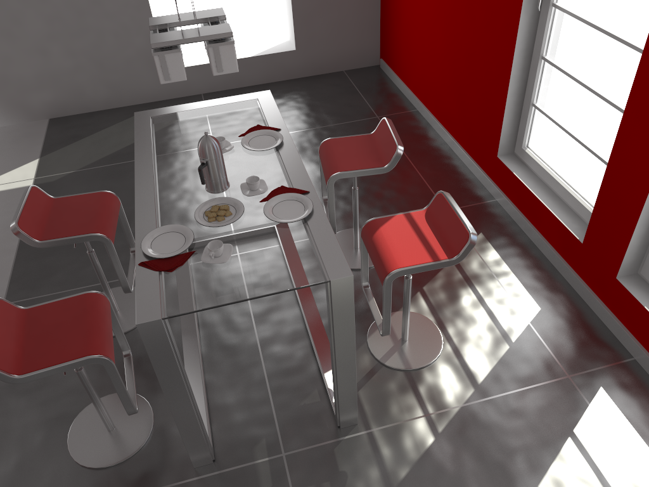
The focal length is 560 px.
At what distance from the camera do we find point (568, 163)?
3.38 metres

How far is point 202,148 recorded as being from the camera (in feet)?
7.97

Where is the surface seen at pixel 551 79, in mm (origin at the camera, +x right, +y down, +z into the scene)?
(1365, -984, 3377)

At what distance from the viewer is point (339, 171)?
3123mm

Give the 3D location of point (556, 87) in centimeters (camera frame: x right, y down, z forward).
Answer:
(138, -93, 335)

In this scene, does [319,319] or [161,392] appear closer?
[161,392]

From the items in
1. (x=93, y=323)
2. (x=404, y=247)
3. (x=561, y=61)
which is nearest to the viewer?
(x=93, y=323)

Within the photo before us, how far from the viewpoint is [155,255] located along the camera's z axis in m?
2.23

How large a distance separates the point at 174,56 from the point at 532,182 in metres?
2.53

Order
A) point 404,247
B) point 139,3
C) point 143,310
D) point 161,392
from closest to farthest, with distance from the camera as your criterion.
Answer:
point 143,310, point 404,247, point 161,392, point 139,3

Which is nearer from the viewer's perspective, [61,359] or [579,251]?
[61,359]

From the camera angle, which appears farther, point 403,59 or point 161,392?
point 403,59

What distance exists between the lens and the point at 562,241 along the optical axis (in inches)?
134

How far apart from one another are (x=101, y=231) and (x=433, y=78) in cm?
309

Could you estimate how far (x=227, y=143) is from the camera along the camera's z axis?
289 centimetres

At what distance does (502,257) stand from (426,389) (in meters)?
1.15

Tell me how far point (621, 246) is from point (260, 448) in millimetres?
2081

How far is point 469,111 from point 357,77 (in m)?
1.89

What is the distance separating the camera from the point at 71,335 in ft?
7.54

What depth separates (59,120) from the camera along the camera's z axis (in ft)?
17.8

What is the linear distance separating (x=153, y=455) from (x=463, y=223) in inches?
71.7

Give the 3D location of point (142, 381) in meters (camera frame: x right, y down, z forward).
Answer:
(-0.97, 0.74, 3.01)

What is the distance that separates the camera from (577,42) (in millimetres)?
3088
